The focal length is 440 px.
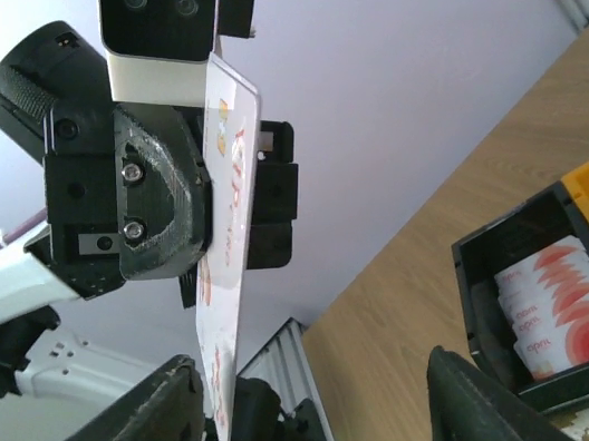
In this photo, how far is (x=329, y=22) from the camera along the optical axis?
2.167ft

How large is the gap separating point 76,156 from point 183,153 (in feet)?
0.222

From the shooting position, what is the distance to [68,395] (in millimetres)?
431

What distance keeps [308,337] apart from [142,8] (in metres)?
0.624

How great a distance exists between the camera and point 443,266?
0.570m

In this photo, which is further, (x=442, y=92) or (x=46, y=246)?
(x=442, y=92)

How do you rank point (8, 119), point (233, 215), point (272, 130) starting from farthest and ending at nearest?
point (8, 119), point (272, 130), point (233, 215)

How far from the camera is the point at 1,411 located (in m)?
0.787

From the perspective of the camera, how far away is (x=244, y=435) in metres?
0.430

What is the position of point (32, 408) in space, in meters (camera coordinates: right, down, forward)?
(-0.472, 0.340, 0.797)

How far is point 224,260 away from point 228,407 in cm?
3.9

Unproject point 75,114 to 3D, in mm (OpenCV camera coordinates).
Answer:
(-83, -40, 168)

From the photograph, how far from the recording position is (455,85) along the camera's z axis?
0.713 meters

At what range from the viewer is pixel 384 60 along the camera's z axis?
0.687 meters

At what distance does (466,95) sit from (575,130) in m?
0.216

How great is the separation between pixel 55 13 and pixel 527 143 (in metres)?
0.660

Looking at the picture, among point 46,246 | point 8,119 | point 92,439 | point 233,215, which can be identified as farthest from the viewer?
point 46,246

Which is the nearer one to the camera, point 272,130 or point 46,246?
point 272,130

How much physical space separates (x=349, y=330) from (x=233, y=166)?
579 mm

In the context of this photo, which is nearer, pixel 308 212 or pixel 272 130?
pixel 272 130

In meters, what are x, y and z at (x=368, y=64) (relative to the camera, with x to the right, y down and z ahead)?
(0.117, -0.247, 0.685)

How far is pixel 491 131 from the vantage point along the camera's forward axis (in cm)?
69.8

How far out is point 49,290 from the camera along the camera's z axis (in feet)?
1.114
